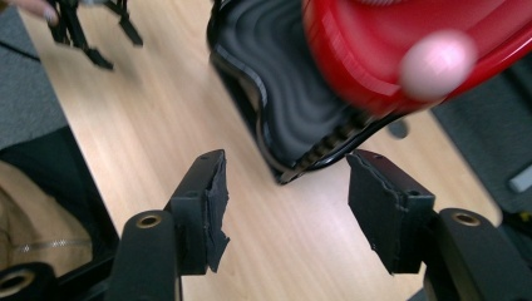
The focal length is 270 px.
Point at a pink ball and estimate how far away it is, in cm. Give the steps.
Position in the image: (438, 62)
Endpoints: (416, 44), (458, 86)
Size in pixels = √((458 - 416)² + (86 - 44)²) = 59 px
True size ≈ 3.0 cm
Distance = focal length · true size / size in pixels = 270 · 3.0 / 59 = 13.7 cm
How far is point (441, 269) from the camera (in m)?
0.064
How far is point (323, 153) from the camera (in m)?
0.281
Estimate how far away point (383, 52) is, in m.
0.169
